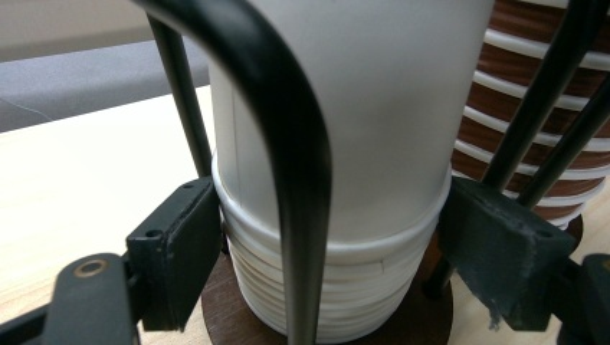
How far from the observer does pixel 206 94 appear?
0.278 meters

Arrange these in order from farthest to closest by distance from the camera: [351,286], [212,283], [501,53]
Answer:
[212,283] → [501,53] → [351,286]

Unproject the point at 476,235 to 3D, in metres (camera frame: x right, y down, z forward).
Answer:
(0.043, 0.015, 0.077)

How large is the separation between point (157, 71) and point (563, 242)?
1.993 m

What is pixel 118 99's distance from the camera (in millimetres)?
1515

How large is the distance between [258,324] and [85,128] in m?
0.212

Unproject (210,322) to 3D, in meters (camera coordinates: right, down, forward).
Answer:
(-0.037, 0.059, 0.122)

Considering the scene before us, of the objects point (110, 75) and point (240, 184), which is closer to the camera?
point (240, 184)

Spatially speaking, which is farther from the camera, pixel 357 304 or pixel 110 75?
pixel 110 75

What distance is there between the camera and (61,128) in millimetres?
238

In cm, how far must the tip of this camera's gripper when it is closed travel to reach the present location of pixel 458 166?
5.7

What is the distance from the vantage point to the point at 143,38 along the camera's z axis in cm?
125.3

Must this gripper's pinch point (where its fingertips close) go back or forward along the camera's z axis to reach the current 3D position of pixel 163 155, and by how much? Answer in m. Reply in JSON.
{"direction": "forward", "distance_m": 0.101}

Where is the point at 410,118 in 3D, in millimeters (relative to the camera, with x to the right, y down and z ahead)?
(18, -9, 54)

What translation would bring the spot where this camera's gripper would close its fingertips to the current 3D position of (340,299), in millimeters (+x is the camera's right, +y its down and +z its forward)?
(0, 26, -32)

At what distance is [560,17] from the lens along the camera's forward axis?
0.300 feet

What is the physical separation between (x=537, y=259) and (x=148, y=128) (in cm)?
24.7

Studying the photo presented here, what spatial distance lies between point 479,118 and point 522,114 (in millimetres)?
46

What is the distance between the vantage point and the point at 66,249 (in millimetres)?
158

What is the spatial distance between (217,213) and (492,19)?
0.363 ft

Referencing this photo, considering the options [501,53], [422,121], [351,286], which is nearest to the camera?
[422,121]

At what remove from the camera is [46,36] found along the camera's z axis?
110.7cm

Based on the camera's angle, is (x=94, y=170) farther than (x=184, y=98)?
Yes

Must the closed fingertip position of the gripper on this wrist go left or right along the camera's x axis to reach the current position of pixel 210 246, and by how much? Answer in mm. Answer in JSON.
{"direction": "left", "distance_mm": 35}

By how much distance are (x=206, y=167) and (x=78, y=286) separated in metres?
0.044

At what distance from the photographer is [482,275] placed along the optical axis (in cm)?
7.6

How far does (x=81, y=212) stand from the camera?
0.581 ft
